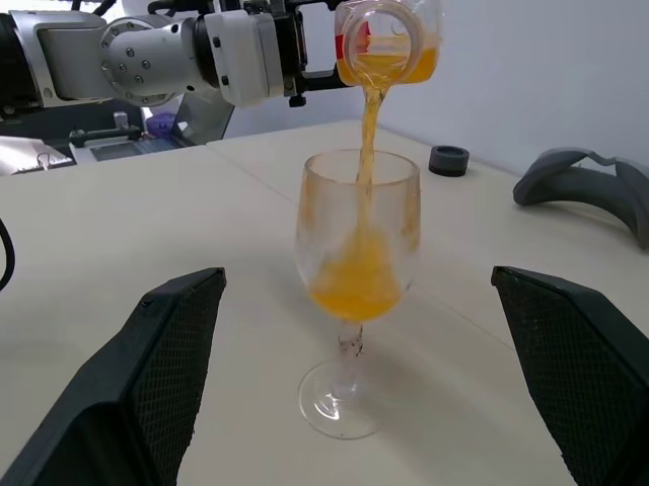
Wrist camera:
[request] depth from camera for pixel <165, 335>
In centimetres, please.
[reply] From where the picture was taken, pixel <165, 335> is about 6.8cm away.
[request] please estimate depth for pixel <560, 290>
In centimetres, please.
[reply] From the viewpoint of this photo, pixel <560, 290> is 7.7cm away.
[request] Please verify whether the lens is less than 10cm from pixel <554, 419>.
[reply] Yes.
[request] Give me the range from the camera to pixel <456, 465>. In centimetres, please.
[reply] Pixel <456, 465> sits 24.1cm from the camera.
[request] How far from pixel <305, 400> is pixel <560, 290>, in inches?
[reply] From pixel <560, 290> to pixel <305, 400> it is 9.1in.
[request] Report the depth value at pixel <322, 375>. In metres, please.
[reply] Pixel <322, 375> sits 0.298m from the camera.
